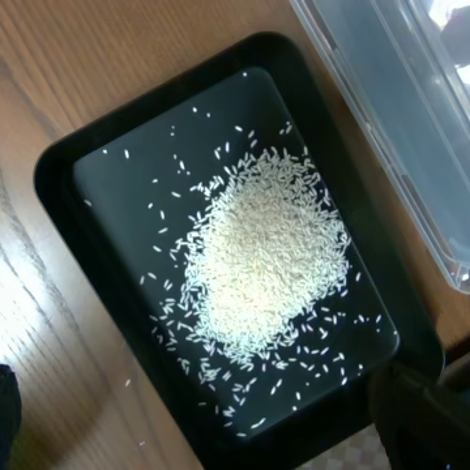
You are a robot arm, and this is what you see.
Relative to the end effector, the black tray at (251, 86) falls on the right.
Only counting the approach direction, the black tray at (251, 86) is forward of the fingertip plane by 9.6 in.
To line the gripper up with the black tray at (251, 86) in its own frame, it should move 1.6 in right and 1.4 in up.
